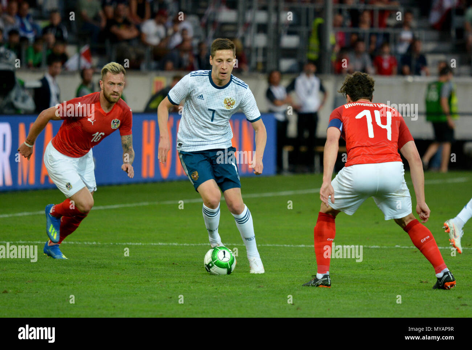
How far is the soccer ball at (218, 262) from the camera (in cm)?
749.6
